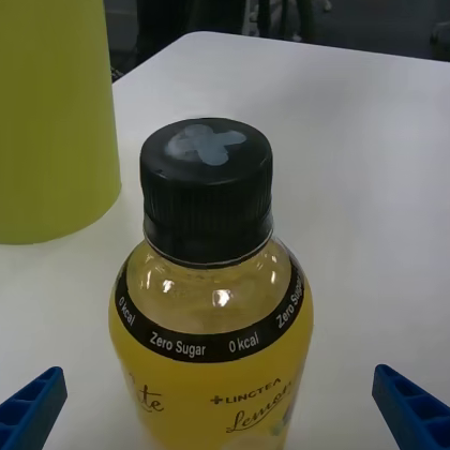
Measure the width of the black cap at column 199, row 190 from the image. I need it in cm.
It measures about 2.8 centimeters.
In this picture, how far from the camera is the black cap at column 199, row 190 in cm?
I'd say 8.5 centimeters.
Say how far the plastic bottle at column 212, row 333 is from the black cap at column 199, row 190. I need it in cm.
The distance is about 3.8 centimeters.
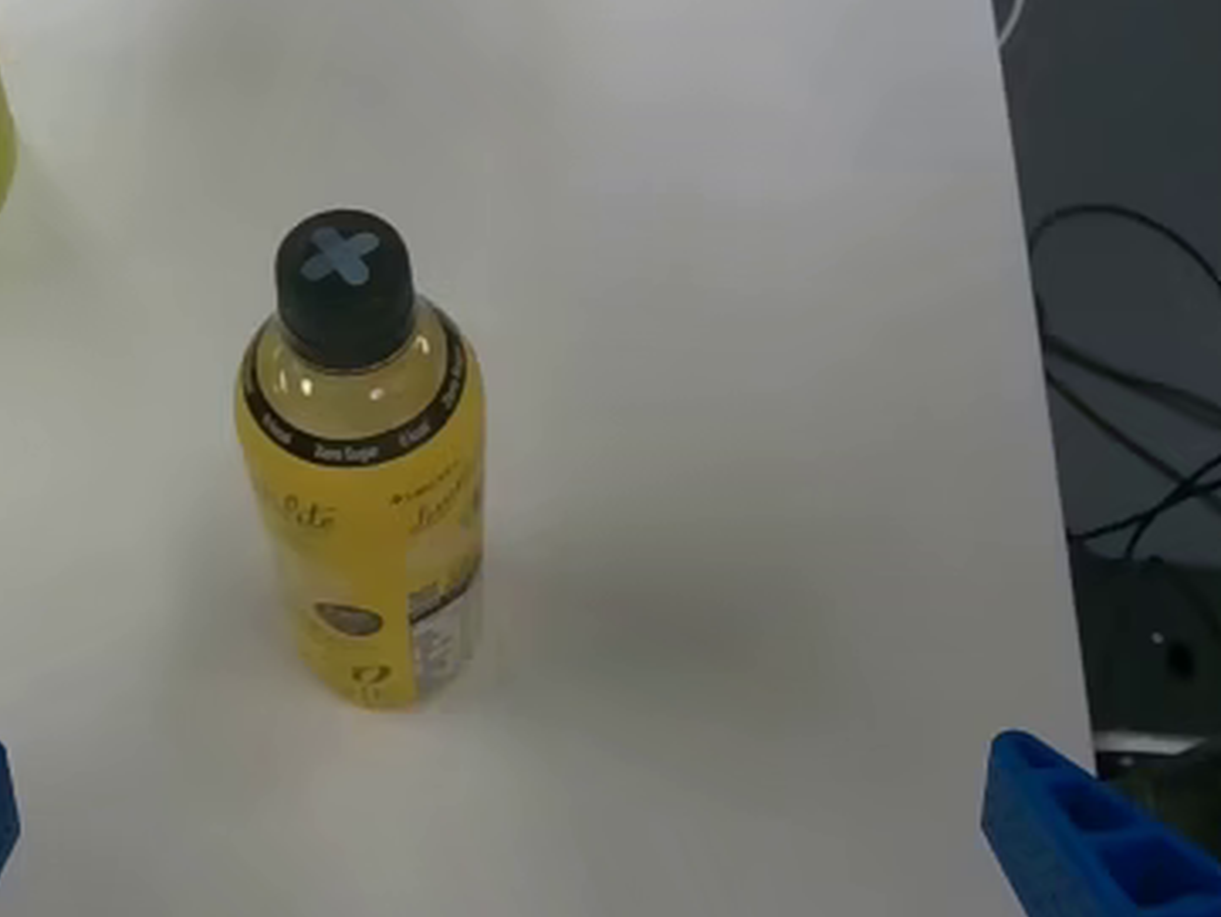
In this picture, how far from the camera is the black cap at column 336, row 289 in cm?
I'd say 28.7 centimeters.
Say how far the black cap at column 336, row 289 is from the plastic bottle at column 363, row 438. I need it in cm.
The distance is about 4.1 centimeters.
